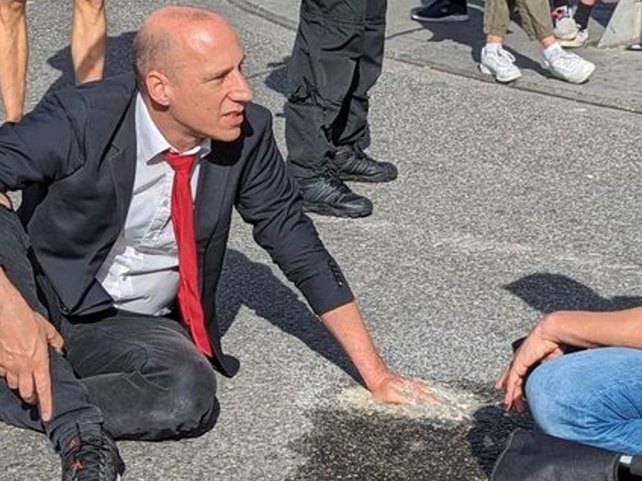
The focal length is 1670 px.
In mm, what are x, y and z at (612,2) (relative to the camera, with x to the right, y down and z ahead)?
(1817, -1488, 10339)

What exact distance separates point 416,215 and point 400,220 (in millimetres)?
82

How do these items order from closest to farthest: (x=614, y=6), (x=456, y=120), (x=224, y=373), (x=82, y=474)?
(x=82, y=474) < (x=224, y=373) < (x=456, y=120) < (x=614, y=6)

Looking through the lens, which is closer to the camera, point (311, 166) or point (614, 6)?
point (311, 166)

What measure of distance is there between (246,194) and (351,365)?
2.35ft

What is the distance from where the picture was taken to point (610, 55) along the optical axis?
8.88 metres

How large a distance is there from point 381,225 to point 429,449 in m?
2.03

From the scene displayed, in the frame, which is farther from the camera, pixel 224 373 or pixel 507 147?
pixel 507 147

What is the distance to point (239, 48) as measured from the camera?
416 cm

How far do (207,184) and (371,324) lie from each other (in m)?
1.07

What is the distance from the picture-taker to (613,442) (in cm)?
333

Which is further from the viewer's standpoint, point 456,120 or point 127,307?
point 456,120

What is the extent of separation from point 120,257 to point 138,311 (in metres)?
0.18

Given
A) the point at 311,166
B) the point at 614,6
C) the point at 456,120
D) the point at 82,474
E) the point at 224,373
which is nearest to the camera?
the point at 82,474

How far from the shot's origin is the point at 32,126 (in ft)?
13.7

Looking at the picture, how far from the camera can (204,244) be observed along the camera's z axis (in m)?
4.45

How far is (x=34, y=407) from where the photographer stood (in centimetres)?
432

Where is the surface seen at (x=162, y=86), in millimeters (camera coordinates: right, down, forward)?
(-385, -377, 4130)

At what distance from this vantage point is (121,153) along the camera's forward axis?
4246mm

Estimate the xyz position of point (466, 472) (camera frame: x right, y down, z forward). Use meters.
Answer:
(0.37, 0.59, 4.17)

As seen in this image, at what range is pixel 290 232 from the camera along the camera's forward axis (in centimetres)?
448

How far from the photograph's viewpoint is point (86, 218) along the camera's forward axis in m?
4.28

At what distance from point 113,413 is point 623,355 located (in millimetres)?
1501
